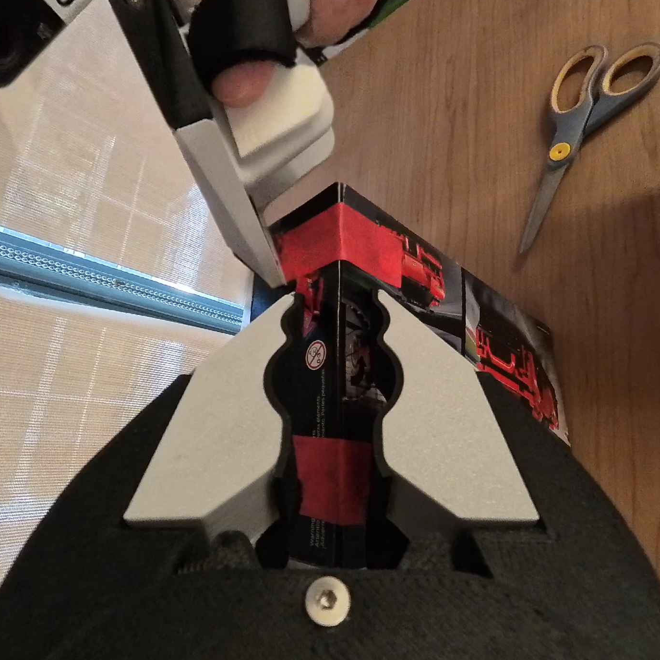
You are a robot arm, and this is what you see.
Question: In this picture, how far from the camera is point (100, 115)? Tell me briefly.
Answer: Close to 532 mm.

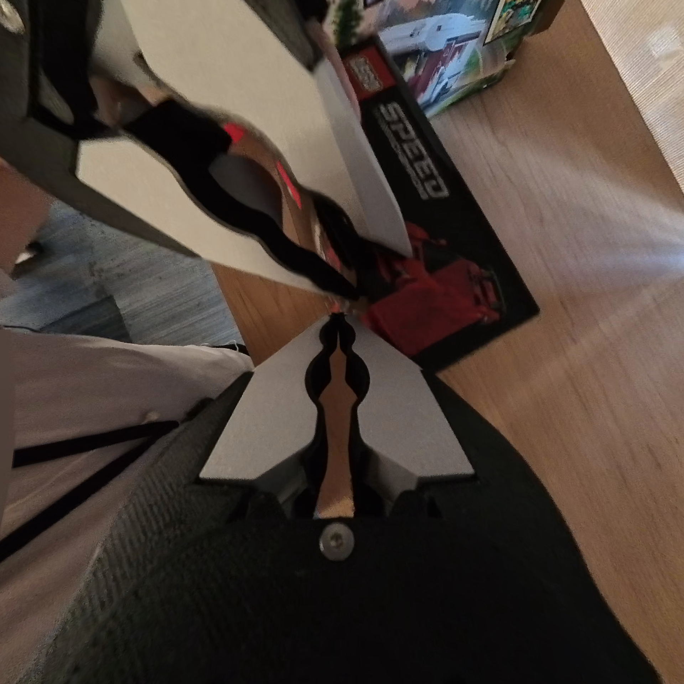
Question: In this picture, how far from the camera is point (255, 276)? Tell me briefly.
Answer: Close to 385 mm.

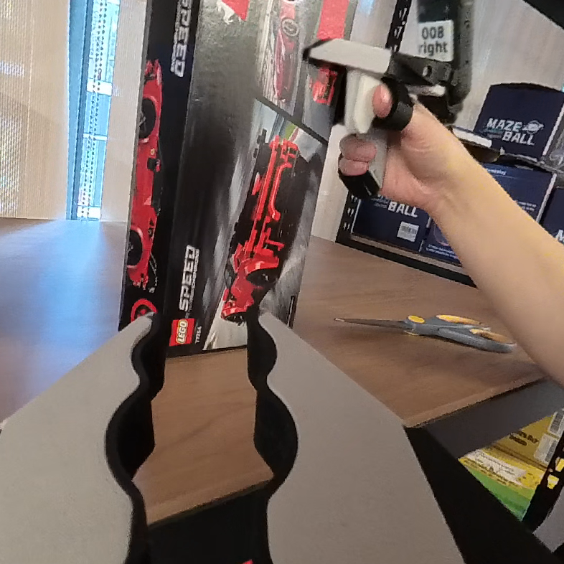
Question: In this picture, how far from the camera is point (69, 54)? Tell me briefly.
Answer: Close to 774 mm.

